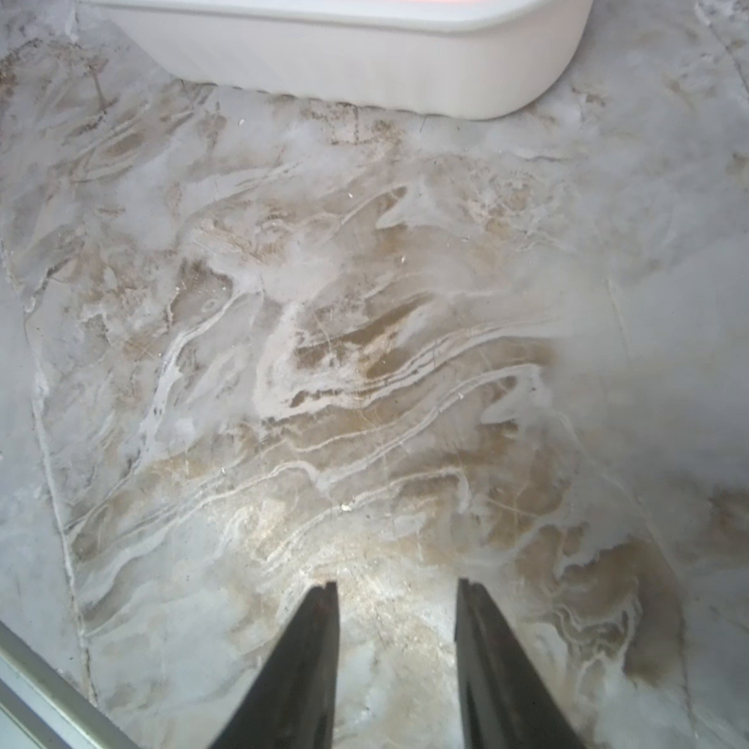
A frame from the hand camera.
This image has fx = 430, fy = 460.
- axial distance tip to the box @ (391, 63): 0.13 metres
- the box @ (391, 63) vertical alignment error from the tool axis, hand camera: 0.11 metres up
